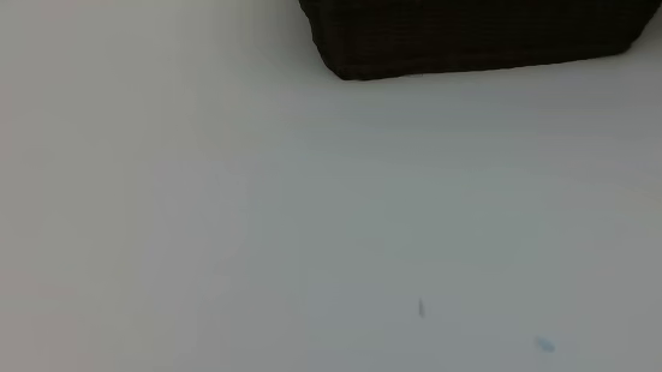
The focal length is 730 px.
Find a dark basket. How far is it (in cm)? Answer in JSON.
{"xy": [546, 9], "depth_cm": 49.4}
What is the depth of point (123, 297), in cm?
42.1
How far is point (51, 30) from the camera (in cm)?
55.3
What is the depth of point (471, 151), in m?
0.49
